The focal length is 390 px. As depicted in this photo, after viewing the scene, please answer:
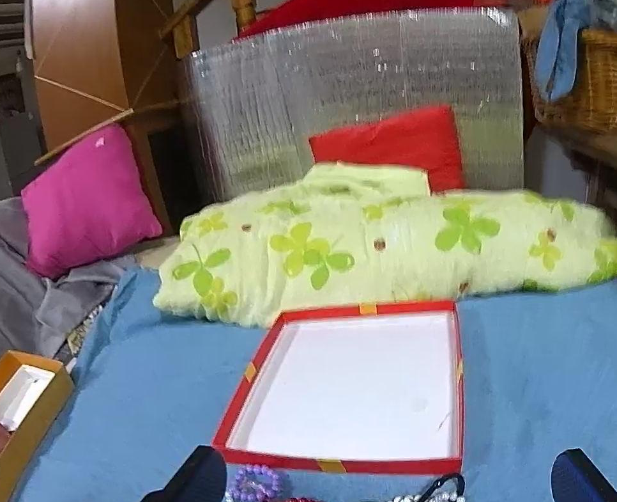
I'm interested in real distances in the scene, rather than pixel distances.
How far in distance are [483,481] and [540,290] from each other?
372mm

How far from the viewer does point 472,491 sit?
0.926 ft

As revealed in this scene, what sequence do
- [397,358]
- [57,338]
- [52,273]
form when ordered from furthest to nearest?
1. [52,273]
2. [57,338]
3. [397,358]

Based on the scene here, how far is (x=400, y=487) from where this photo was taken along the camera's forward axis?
0.31 metres

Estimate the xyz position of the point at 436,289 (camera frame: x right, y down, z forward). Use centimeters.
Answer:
(19.1, 5.5, 56.4)

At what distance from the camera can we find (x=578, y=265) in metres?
0.52

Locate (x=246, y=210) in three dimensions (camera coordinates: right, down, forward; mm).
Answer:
(-126, -84, 783)

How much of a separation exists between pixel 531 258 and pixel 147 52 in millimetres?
1218

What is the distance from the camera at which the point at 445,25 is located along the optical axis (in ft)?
3.04

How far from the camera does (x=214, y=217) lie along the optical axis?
780 mm

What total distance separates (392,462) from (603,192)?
1.13 metres

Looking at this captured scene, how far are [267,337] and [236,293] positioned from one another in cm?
11.8

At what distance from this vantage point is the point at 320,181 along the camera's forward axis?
3.286 ft

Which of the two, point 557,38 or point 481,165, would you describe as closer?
point 557,38

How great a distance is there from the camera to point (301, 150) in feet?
3.91

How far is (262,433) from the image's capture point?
1.359 feet

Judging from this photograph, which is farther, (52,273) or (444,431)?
(52,273)
